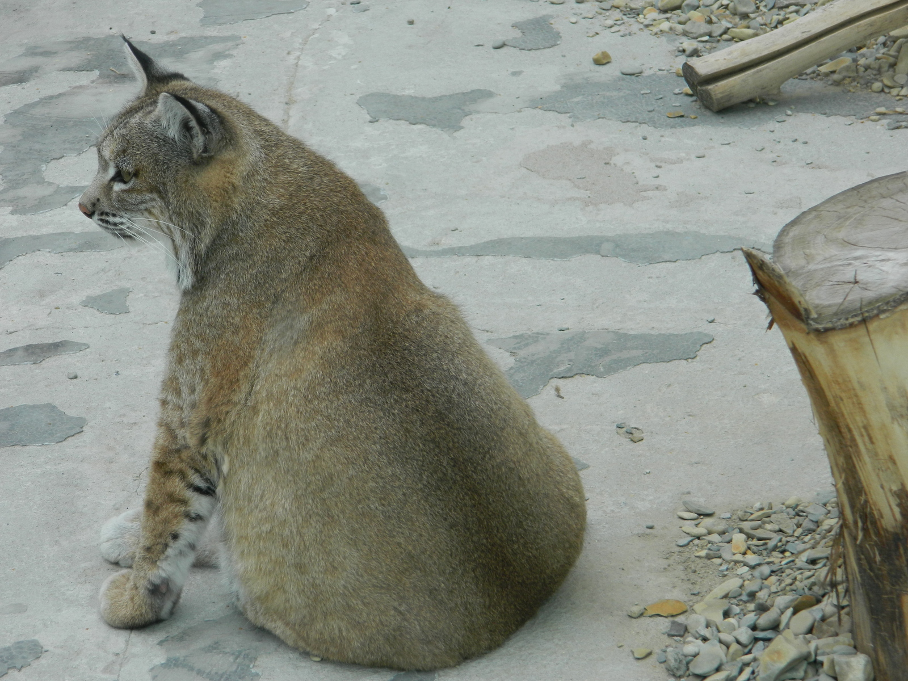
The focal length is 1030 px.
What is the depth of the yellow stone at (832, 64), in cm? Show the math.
Opposite edges: (821, 72), (850, 57)
True size ≈ 23.3 cm
Size in the image = √((850 − 821)² + (72 − 57)²) = 33 px
Distance = focal length × true size ÷ size in the image = 1030 × 23.3 ÷ 33 = 727.2 cm
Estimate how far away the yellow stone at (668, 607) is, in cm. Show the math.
Opposite edges: (644, 607), (687, 607)
True size ≈ 14.2 cm
Size in the image = 687 − 644 = 43 px
Distance = focal length × true size ÷ size in the image = 1030 × 14.2 ÷ 43 = 340.1 cm
